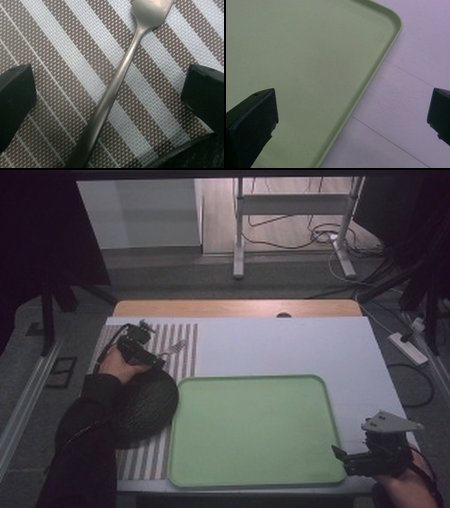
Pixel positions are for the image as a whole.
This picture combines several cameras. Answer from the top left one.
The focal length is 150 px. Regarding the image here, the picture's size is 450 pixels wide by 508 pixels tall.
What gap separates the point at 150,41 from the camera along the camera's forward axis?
0.329 ft

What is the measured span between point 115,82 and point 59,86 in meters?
0.035

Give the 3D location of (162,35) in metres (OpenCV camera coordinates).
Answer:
(0.033, -0.032, 0.101)

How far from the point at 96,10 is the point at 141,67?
0.155ft

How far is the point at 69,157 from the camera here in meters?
0.076

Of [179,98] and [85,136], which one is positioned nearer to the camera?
[85,136]

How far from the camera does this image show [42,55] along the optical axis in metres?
0.092

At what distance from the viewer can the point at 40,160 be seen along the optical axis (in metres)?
0.088

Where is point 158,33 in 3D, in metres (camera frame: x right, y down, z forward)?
(0.030, -0.033, 0.101)

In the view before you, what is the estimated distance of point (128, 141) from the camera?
0.094m

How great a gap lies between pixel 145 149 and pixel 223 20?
0.098 m

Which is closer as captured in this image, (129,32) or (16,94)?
(16,94)

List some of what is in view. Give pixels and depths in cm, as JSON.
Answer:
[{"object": "striped placemat", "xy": [56, 53], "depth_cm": 9.3}, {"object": "fork", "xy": [115, 84], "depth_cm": 8.6}]

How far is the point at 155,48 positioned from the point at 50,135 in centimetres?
8.6

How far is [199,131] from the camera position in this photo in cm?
10.0

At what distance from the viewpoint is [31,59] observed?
9.2 centimetres

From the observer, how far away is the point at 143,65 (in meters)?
0.099
